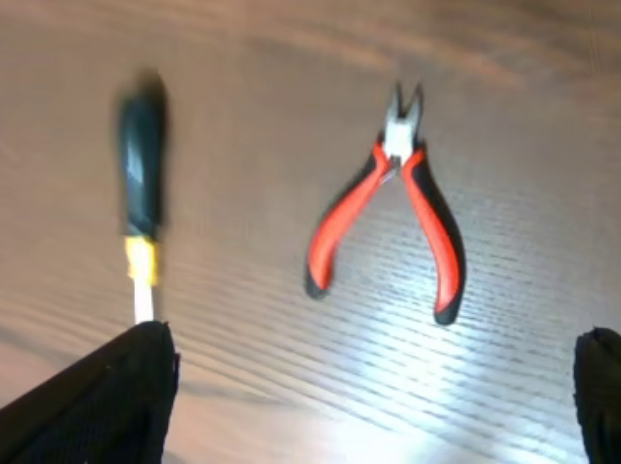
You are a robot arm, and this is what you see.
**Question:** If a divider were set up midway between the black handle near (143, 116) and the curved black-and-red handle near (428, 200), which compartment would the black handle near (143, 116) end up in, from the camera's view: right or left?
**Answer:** left

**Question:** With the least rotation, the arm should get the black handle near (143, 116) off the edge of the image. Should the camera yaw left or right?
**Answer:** right

